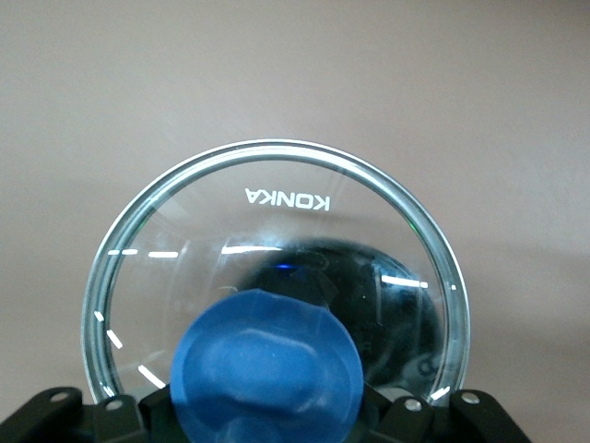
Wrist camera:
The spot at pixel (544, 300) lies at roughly 13.7 inches from the camera.
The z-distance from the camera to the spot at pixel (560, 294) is 13.7 inches.
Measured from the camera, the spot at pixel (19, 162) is 12.5 inches away.
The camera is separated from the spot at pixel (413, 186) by 13.1 inches.
